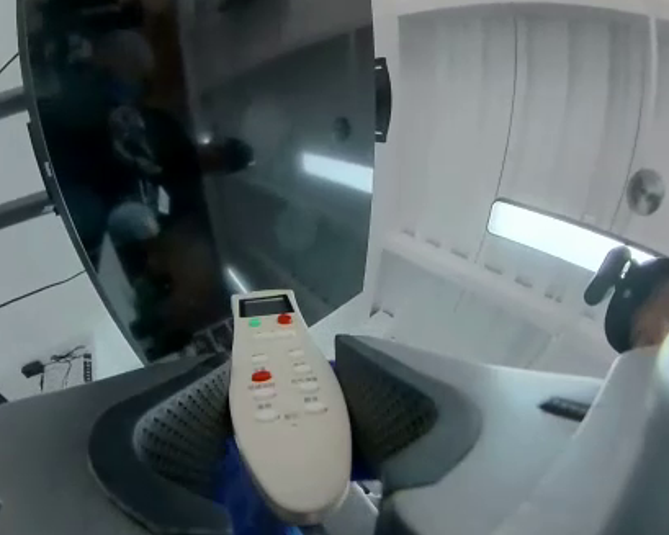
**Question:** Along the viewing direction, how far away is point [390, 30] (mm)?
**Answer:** 1110 millimeters or so.

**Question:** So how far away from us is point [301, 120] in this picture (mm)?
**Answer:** Close to 422 millimeters.

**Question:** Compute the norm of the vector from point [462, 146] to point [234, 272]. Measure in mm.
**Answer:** roughly 1535 millimeters

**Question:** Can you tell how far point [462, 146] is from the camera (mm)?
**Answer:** 1372 millimeters or so.

